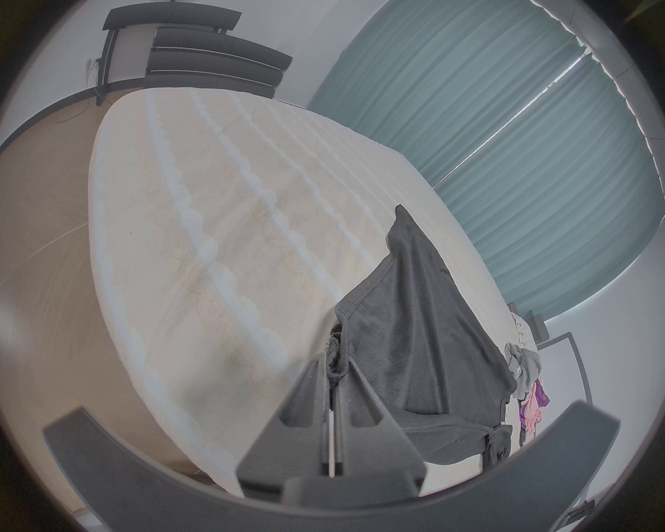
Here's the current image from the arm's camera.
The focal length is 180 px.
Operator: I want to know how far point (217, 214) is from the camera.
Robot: 13.1 cm
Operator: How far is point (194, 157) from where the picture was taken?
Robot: 13.9 cm
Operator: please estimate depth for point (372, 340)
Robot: 14.4 cm
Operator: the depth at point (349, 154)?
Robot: 38.3 cm
